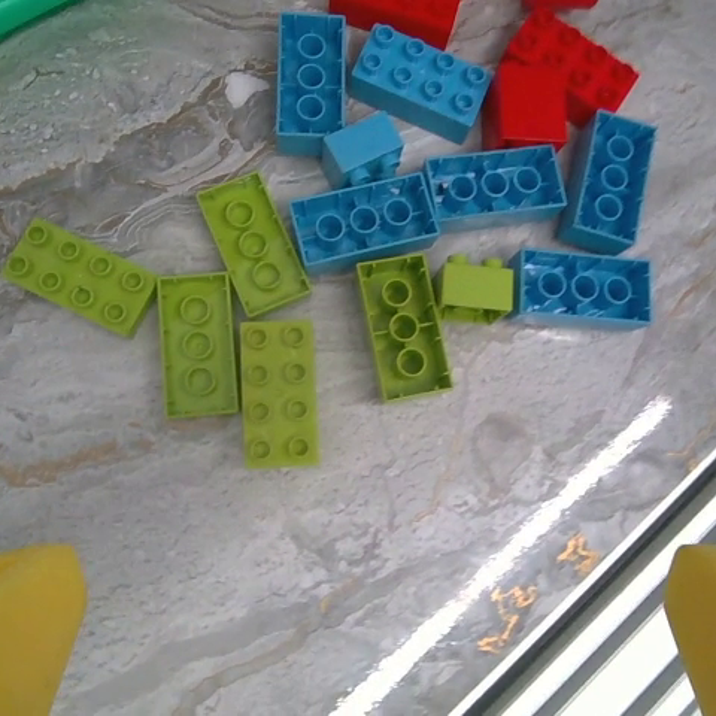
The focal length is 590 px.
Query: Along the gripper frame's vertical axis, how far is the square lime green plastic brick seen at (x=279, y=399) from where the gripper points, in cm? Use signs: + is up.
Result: -5.3
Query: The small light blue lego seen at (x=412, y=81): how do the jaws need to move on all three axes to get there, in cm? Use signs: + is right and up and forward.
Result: 1.9, 7.1, 24.5
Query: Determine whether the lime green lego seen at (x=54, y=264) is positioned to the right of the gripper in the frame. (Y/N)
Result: N.
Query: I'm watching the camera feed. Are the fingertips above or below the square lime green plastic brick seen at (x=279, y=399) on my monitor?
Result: Below.
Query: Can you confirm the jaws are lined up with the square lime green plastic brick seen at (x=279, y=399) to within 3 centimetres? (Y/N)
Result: N.
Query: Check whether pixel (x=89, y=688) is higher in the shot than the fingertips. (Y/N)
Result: N.
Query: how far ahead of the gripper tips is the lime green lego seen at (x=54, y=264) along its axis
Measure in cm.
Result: 18.5
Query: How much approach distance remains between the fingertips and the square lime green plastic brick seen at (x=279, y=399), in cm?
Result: 15.2
